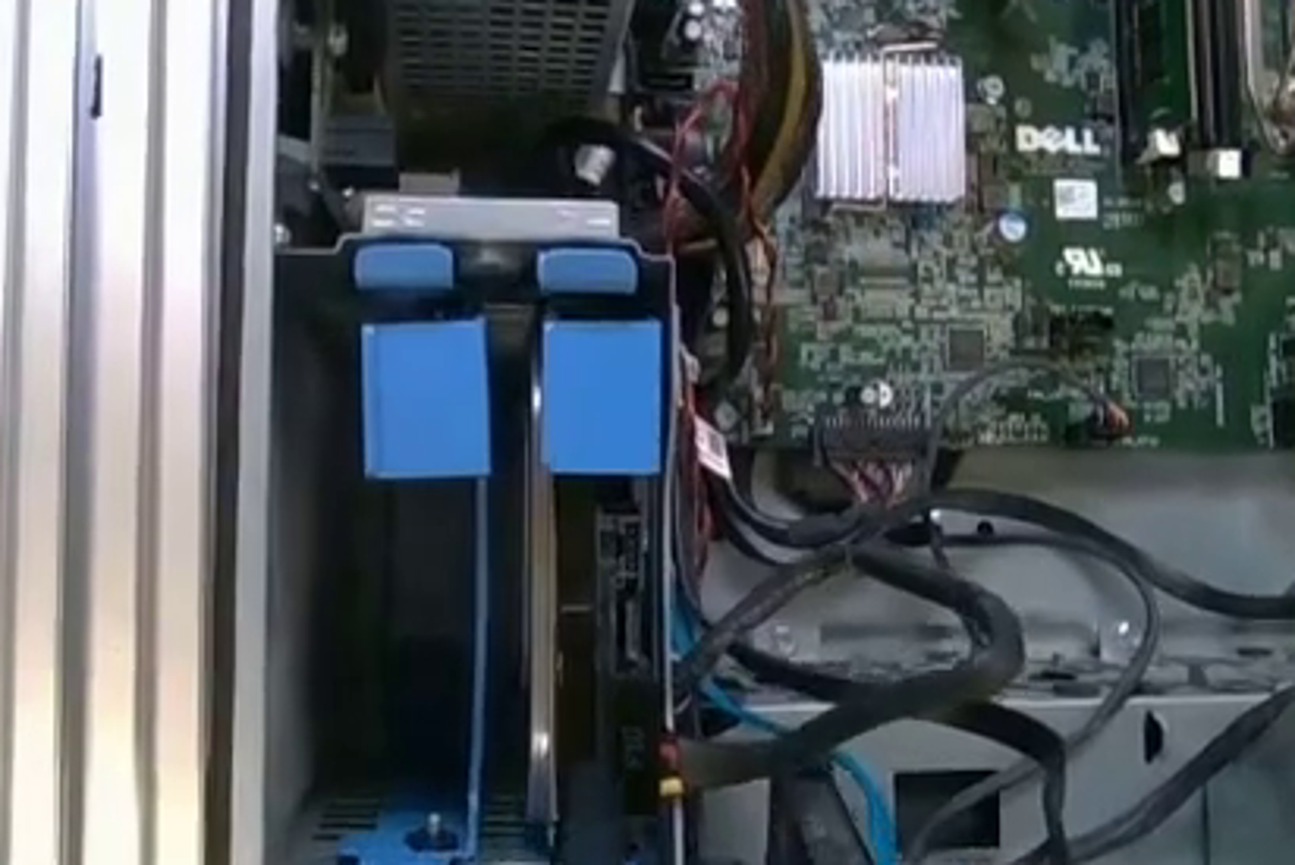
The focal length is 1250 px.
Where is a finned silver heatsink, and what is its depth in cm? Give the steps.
Location: (891, 133)
Opposite edges: (891, 51), (891, 202)
Size in pixels = 202 - 51 = 151 px
Physical size ≈ 4.4 cm
Depth = focal length × physical size / size in pixels = 1250 × 4.4 / 151 = 36.4 cm
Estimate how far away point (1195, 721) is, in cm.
27.9
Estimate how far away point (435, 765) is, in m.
0.319
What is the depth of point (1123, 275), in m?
0.371
